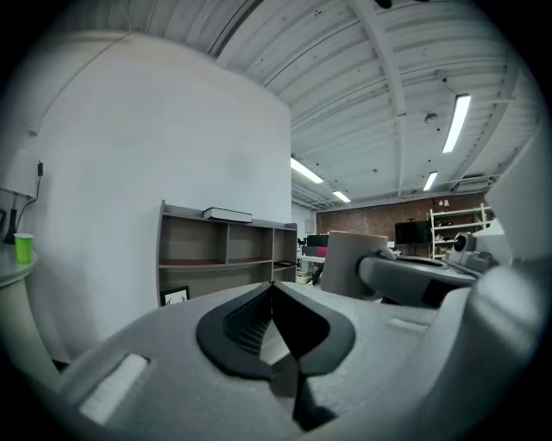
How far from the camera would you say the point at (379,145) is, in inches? That's 73.1 inches.
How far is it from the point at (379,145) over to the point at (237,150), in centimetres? That's roughly 259.4 centimetres.
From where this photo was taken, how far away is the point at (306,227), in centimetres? Roughly 485.3 centimetres.
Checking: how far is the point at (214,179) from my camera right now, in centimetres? I'd say 72.8 centimetres.
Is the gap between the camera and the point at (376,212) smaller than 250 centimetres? No
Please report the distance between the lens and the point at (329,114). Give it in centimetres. About 150.4 centimetres from the camera.
